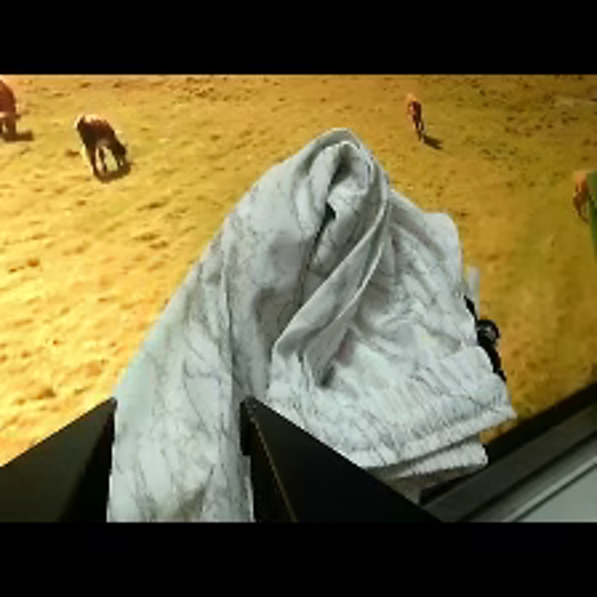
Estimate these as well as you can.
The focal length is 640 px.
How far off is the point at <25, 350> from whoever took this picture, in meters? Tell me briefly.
About 0.385 metres from the camera.
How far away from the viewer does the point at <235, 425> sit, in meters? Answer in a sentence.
I'd estimate 0.378 metres.
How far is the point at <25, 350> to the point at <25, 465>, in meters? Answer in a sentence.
It's about 0.287 metres.
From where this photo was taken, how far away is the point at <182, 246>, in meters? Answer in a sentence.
The point at <182, 246> sits about 0.441 metres away.
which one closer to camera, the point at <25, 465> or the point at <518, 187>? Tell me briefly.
The point at <25, 465>, it seems.
